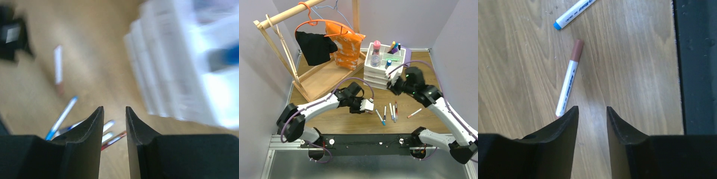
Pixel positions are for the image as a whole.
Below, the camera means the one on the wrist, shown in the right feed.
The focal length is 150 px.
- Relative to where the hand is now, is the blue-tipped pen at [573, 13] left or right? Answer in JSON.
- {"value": "left"}
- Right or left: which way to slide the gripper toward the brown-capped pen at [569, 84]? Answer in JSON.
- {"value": "left"}
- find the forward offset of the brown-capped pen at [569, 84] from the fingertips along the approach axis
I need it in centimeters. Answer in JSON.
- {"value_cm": 6.5}
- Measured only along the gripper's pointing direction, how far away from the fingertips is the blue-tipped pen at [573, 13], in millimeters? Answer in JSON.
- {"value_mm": 124}
